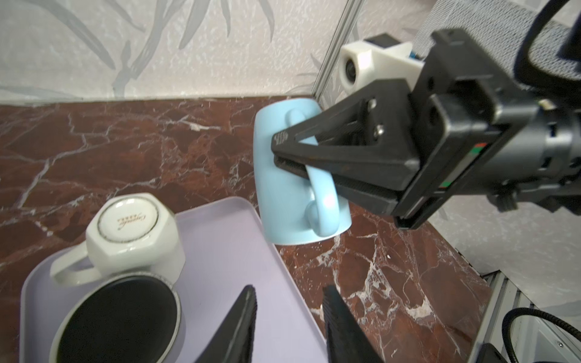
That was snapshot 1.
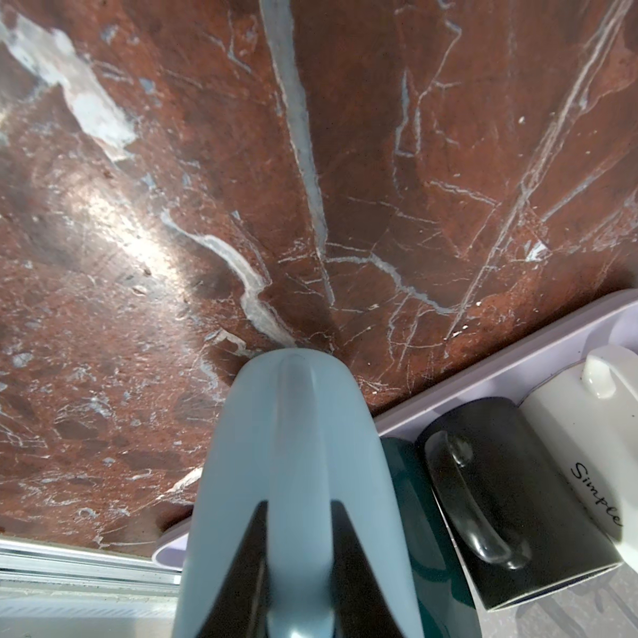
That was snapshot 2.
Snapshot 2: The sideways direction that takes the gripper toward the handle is right.
